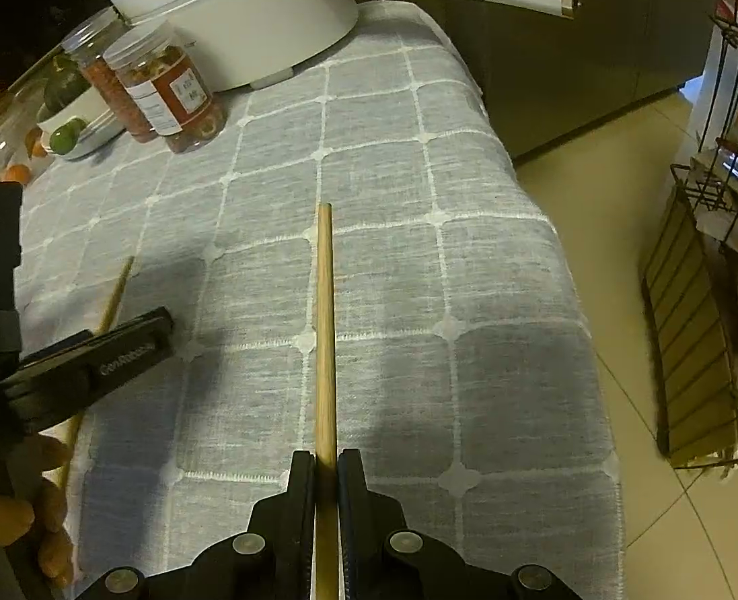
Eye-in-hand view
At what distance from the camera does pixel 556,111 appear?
58.8 cm

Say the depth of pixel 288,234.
24.6 cm

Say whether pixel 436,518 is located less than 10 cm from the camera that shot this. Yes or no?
no

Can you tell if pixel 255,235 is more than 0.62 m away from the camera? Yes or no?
no

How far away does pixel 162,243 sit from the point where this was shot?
27.2 cm

